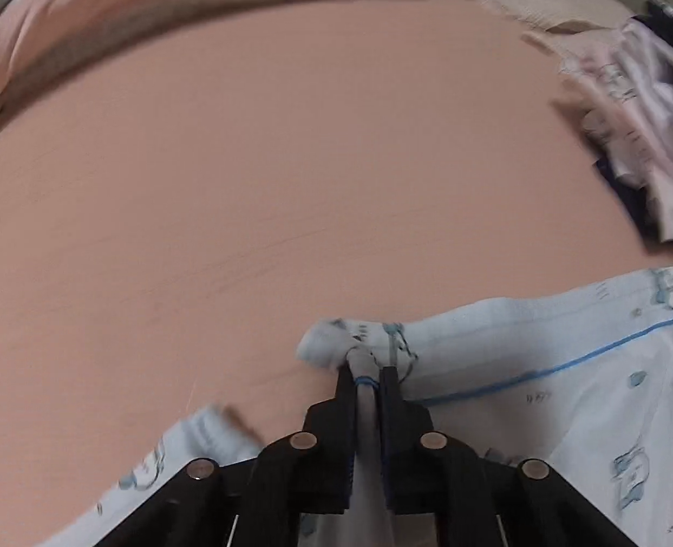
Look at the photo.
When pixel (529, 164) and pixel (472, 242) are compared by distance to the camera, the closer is pixel (472, 242).
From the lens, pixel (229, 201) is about 181 millimeters away.
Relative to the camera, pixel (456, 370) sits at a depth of 128 millimeters.
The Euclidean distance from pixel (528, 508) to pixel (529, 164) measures 214 millimeters.
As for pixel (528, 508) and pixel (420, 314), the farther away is pixel (420, 314).
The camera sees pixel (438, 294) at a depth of 153 millimeters.
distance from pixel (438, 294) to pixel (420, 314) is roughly 14 millimeters
